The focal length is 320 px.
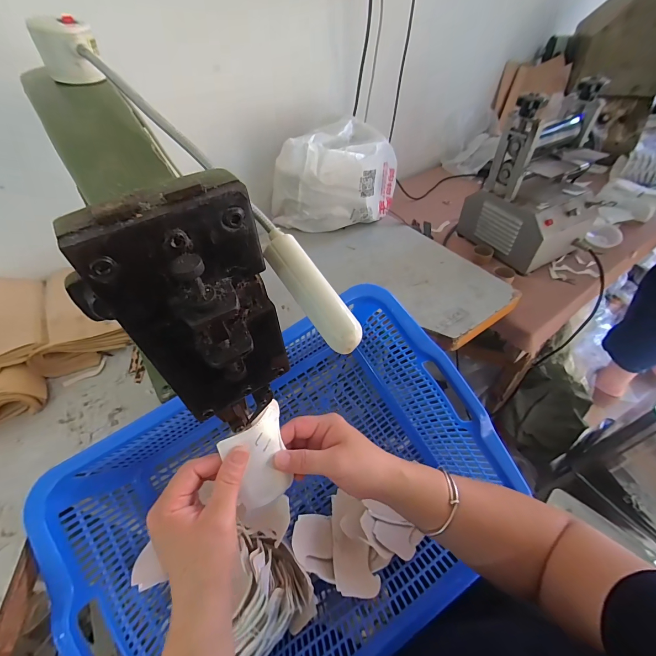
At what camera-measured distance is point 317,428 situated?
30.9 cm

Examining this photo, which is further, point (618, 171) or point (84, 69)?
point (618, 171)

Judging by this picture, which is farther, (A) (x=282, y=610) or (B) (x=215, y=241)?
(A) (x=282, y=610)

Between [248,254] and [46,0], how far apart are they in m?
0.65

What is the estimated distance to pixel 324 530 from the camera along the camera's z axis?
1.691 feet

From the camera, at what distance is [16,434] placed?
0.45m

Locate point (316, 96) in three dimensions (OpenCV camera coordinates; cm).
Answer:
(-2.6, -49.8, 68.4)

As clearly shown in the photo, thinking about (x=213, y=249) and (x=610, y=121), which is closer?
(x=213, y=249)

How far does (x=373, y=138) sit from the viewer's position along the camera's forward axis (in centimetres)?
67.0

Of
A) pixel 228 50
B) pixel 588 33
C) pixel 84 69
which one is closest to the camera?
pixel 84 69

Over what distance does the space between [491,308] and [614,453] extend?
59.0 cm

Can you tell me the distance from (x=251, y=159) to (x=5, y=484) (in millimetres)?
702

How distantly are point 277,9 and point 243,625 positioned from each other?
975 mm

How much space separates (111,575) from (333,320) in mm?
475

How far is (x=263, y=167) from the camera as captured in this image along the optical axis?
2.430 feet

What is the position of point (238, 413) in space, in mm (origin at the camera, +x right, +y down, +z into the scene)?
(-72, 69, 256)

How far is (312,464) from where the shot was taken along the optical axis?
0.28 m

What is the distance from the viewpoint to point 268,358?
0.23 meters

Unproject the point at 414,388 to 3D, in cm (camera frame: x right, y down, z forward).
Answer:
(14.5, 10.2, 53.6)

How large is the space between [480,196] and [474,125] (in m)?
0.49

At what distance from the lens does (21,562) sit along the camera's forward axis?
0.35 m

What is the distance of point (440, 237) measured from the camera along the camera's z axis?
2.549 feet

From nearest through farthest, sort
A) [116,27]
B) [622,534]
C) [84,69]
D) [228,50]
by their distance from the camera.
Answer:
[84,69], [116,27], [228,50], [622,534]
